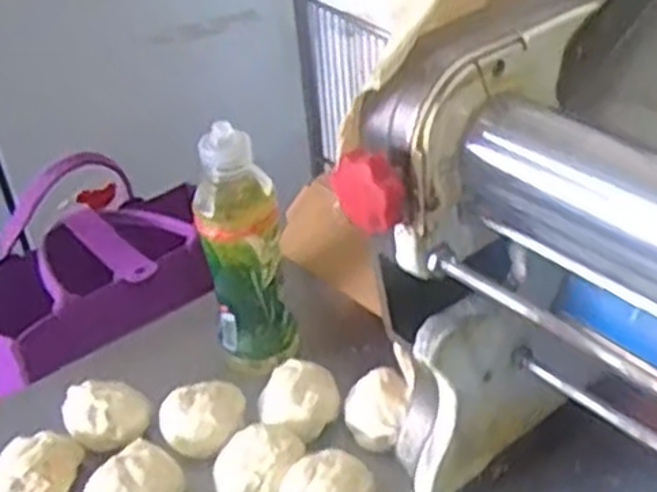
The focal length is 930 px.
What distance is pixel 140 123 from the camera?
1.441 metres

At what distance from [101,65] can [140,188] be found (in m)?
0.209

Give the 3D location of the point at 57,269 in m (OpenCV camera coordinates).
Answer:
(-0.296, 0.028, 1.037)

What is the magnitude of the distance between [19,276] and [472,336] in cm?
60.9

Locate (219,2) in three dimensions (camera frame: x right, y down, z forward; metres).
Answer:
(-0.160, -0.361, 1.425)

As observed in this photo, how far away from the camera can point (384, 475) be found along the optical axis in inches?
28.16

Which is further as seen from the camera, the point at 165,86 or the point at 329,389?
the point at 165,86

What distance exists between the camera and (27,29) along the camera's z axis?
4.154ft

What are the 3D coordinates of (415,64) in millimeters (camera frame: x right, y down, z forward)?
(47, -96, 501)

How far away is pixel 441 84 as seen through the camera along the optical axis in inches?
18.81

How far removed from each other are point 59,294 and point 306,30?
30.07 inches

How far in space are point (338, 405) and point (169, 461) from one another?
14.3cm

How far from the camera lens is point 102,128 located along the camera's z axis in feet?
4.617

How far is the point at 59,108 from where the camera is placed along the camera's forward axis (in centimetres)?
134.8

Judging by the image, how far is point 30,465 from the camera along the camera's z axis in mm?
718

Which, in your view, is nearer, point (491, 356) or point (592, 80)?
point (592, 80)

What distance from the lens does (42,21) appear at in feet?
4.185

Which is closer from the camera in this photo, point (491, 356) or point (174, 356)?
point (491, 356)

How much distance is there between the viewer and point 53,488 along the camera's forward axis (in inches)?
28.41

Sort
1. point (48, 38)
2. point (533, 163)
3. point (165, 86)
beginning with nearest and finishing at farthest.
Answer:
1. point (533, 163)
2. point (48, 38)
3. point (165, 86)

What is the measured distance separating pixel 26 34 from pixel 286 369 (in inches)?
27.73

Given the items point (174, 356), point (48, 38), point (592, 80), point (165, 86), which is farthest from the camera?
point (165, 86)

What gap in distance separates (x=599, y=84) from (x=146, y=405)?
0.448 metres
